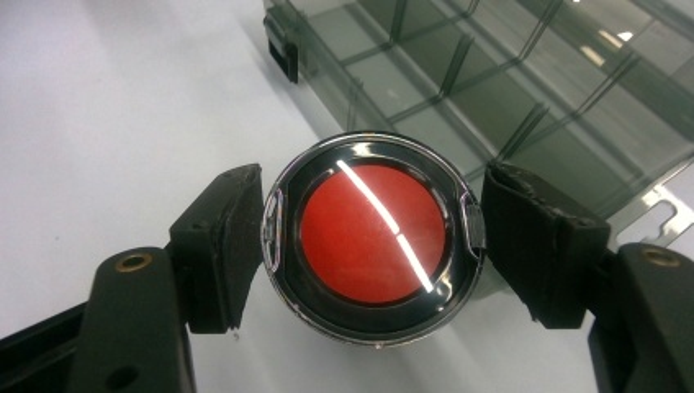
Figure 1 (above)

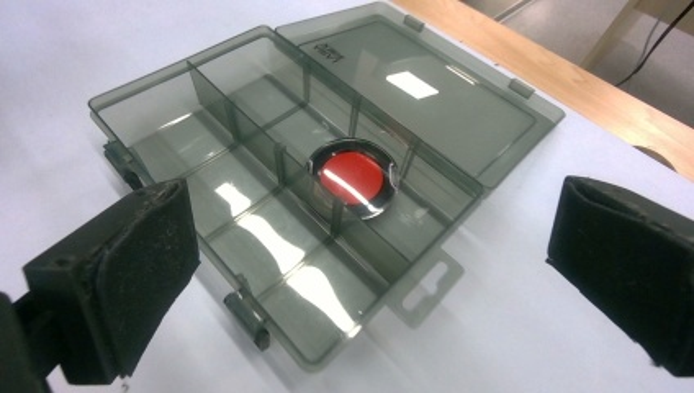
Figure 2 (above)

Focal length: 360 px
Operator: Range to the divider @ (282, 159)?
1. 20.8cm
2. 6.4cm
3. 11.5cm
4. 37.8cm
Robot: 1.
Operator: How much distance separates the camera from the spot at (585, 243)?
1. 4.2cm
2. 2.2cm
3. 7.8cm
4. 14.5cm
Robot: 3.
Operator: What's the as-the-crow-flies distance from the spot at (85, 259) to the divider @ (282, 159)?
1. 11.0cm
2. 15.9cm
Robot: 2.
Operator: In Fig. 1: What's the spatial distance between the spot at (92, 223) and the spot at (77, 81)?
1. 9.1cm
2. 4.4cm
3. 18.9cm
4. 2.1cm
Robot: 1.
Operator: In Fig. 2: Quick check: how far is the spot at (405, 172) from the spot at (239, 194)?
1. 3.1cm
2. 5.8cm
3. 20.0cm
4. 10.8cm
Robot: 4.
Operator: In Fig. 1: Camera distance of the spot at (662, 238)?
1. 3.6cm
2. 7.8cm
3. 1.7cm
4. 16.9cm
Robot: 4.
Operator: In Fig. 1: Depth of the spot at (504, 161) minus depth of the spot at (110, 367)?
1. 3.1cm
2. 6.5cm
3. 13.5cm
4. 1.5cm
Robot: 3.
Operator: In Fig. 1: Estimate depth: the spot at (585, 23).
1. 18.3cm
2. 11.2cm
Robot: 1.
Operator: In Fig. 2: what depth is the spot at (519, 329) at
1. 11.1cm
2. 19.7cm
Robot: 2.
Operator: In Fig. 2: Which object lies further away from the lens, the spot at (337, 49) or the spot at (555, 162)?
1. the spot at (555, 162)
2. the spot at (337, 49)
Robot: 2.
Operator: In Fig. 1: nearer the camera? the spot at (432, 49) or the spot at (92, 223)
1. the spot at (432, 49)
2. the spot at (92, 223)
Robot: 2.
